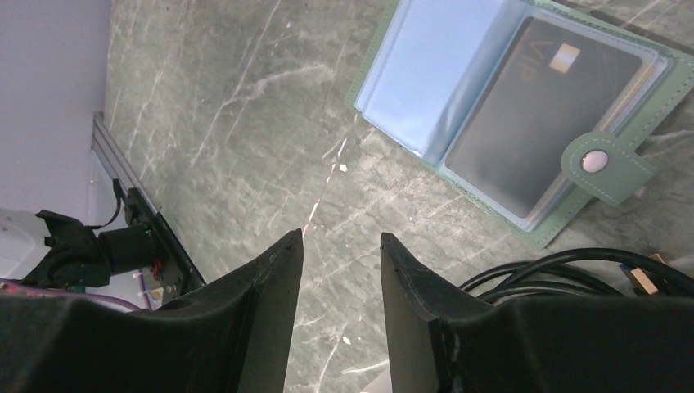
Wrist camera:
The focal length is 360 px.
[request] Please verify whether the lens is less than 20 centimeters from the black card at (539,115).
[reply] yes
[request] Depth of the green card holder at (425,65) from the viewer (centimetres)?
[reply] roughly 20.6 centimeters
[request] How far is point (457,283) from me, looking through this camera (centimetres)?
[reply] roughly 22.2 centimeters
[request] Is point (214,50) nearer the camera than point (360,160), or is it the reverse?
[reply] point (360,160)
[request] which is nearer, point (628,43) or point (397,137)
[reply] point (628,43)
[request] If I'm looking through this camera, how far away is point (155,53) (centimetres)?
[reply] roughly 45.7 centimeters
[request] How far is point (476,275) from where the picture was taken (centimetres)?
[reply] roughly 21.3 centimeters
